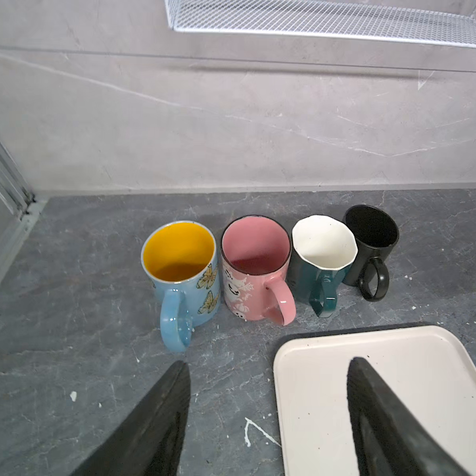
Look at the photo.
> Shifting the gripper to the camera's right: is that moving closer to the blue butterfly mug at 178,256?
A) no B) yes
A) no
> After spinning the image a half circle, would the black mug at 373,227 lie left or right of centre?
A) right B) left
B) left
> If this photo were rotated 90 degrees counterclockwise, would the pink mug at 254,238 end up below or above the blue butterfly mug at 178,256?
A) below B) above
B) above
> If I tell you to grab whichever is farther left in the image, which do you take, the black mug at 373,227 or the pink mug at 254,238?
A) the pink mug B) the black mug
A) the pink mug
